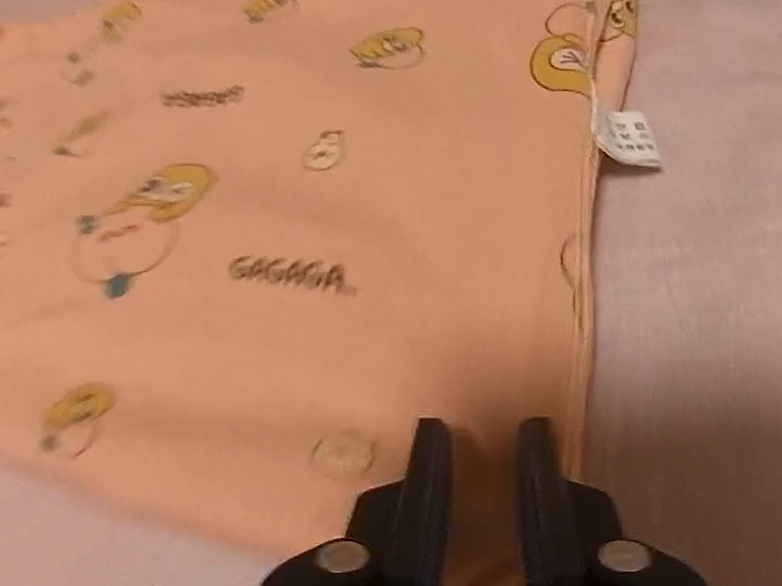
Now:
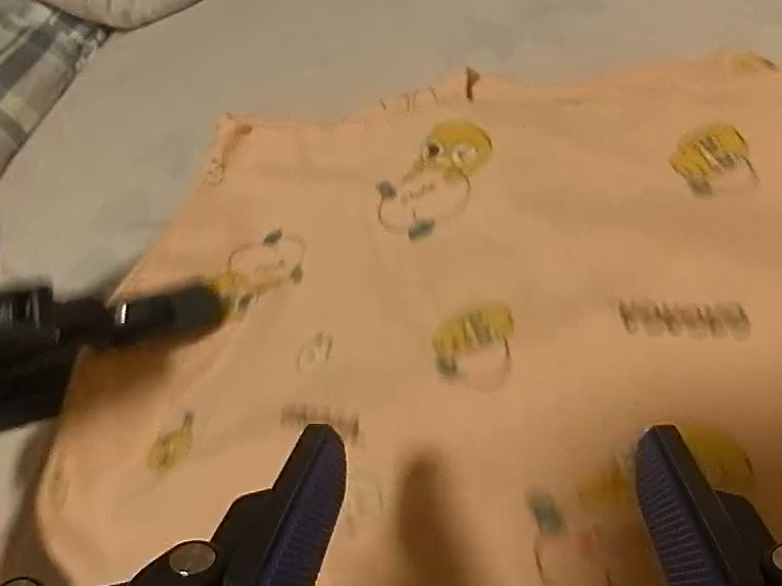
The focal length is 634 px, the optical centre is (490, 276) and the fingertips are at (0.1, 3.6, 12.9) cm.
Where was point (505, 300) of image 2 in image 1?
[112, 112]
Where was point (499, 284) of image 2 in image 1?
[119, 106]
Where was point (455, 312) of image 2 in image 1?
[90, 129]
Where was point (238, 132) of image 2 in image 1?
out of view
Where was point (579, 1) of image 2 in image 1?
out of view
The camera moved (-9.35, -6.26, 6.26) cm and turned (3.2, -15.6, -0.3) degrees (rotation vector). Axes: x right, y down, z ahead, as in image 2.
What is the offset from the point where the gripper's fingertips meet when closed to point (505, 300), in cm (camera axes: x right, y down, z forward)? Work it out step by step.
Match in image 1: (112, 112)
Lens distortion: too large to triangulate
Depth by eye ~ 19.0 cm
Right of the camera = (x - centre x) * depth / focal length = (505 - 490) * 19.0 / 634 = 0.4 cm
Down from the camera = (y - centre y) * depth / focal length = (300 - 276) * 19.0 / 634 = 0.7 cm
From the fingertips = (right, down, depth) - fingertips = (0.4, 0.7, 19.0) - (0.1, 3.6, 12.9) = (0.3, -2.9, 6.1) cm
Is that point where the fingertips would close? no
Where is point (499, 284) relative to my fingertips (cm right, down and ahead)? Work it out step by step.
Match in image 1: (119, 106)
Lens distortion: too large to triangulate
Depth by eye ~ 19.4 cm
Right of the camera = (x - centre x) * depth / focal length = (499 - 490) * 19.4 / 634 = 0.3 cm
Down from the camera = (y - centre y) * depth / focal length = (284 - 276) * 19.4 / 634 = 0.2 cm
From the fingertips = (right, down, depth) - fingertips = (0.3, 0.2, 19.4) - (0.1, 3.6, 12.9) = (0.2, -3.4, 6.5) cm
Is that point where the fingertips would close? no
